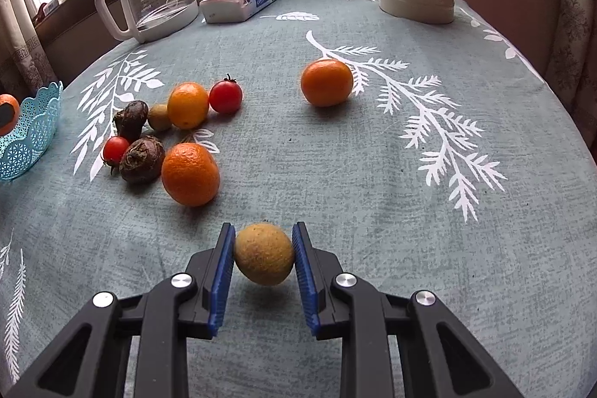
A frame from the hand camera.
Would someone who claims the light blue lattice basket near column 38, row 118 lies right of the image centre be mistaken? -> Yes.
With fake shallow focus locked on the nearest part of the scene, which of the yellowish-tan fruit near column 264, row 256 or the red tomato near column 226, row 93 would look crisper? -> The yellowish-tan fruit.
